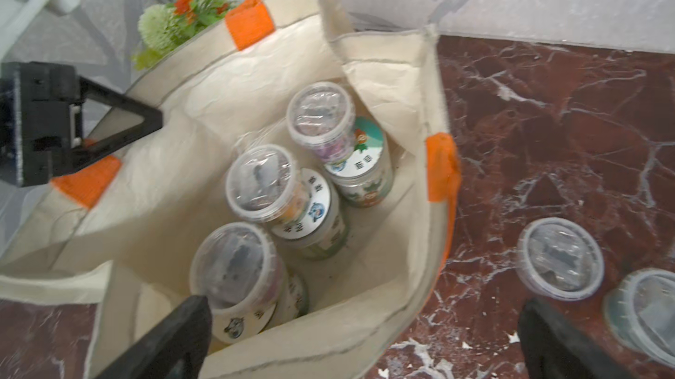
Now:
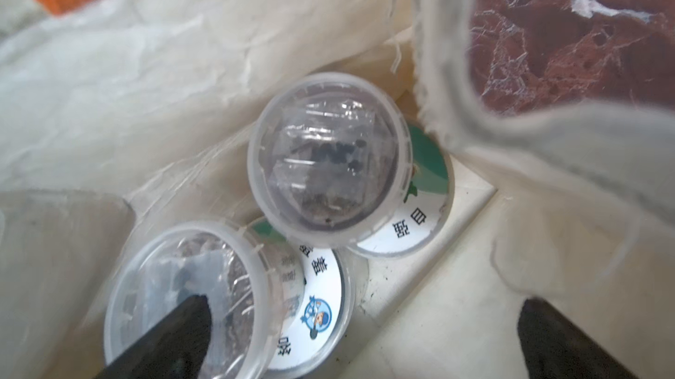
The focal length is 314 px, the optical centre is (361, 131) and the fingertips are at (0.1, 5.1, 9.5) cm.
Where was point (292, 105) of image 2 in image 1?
[308, 94]
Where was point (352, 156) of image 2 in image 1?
[329, 112]
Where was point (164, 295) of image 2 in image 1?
[249, 176]
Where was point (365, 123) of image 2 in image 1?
[335, 100]
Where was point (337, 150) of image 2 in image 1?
[323, 111]
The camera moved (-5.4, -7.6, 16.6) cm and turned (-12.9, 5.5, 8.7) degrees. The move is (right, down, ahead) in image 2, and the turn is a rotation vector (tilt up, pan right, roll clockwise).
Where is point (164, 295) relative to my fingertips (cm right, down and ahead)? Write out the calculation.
Same point in image 1: (249, 176)
Lens distortion: small
Corrected for the turn = (249, 176) rotated by (12.9, -5.5, -8.7) degrees = (218, 125)
Parallax in y = 125 − 295 = -170 px
Pixels from centre = 125 − 131 = -6 px
Depth = (focal length × move down − pixels from centre × move ahead) ÷ parallax = (314 × (-7.6) − (-6) × 16.6) ÷ (-170) = (-2386.4 − (-99.6)) ÷ (-170) = -2286.8 ÷ (-170) = 13.5 cm
Right of the camera ≈ -8.5 cm
Down from the camera ≈ 6.6 cm
Offset = (right, down, depth) − fingertips = (-8.5, 6.6, 13.5) − (0.1, 5.1, 9.5) = (-8.6, 1.5, 4.0) cm
Between the fingers? no
